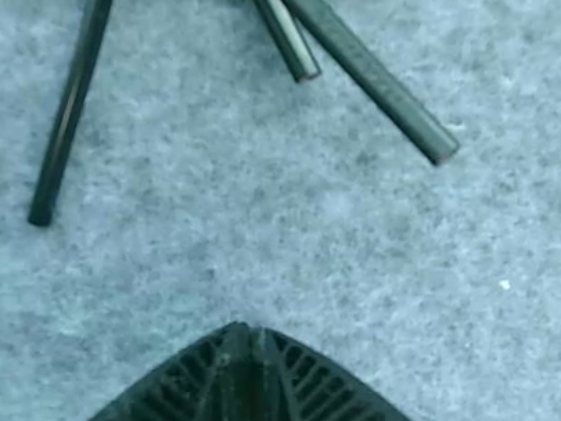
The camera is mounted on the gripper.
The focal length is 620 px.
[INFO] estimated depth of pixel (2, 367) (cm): 11.9
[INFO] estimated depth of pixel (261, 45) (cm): 12.2
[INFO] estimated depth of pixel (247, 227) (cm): 12.2
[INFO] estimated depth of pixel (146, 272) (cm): 12.1
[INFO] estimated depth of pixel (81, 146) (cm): 12.0
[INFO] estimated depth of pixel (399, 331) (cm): 12.5
